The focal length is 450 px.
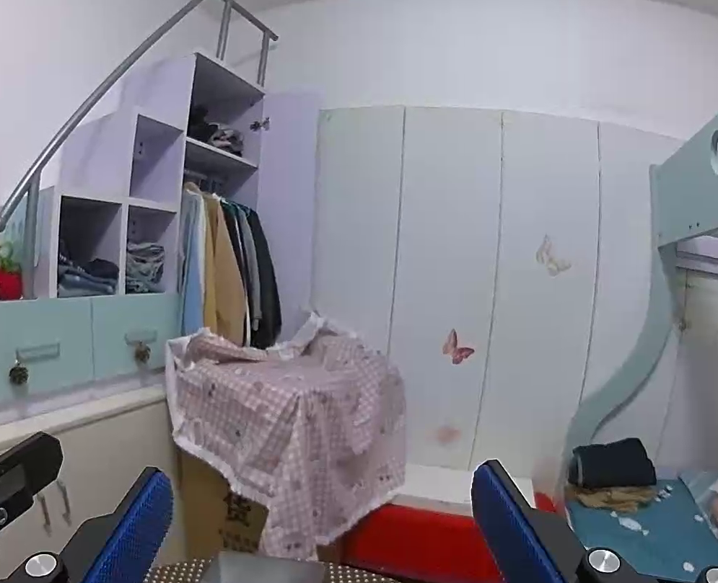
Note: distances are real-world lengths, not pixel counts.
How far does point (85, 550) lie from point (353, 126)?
198.6 centimetres

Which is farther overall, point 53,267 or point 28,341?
point 53,267

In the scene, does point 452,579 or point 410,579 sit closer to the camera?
point 452,579

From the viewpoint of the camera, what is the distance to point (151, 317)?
130.3cm

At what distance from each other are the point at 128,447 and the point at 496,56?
6.710 ft

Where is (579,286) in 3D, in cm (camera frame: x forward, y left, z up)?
(159.4, -85.6, 4.5)

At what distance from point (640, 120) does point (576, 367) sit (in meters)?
1.083

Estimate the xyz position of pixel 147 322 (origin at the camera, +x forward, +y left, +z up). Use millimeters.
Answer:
(1288, 660, -83)

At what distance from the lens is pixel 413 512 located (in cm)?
143.1

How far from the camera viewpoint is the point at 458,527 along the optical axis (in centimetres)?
135.6

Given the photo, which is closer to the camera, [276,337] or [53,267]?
[53,267]

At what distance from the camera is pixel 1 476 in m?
0.096

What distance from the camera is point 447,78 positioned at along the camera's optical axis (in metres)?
1.785

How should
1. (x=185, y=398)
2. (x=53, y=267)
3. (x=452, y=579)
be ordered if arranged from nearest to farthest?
(x=53, y=267) → (x=185, y=398) → (x=452, y=579)

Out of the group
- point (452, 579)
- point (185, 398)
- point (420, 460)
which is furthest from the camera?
point (420, 460)

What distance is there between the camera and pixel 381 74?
187.8 centimetres

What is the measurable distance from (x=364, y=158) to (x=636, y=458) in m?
1.600

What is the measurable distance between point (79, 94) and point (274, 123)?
2.844ft

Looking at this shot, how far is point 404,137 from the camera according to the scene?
1.820 meters

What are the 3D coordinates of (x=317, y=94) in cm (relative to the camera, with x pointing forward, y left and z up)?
(187.5, 16.5, 89.9)

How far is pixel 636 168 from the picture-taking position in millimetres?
1510

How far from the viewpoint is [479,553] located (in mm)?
1328

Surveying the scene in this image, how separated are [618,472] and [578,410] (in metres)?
0.329
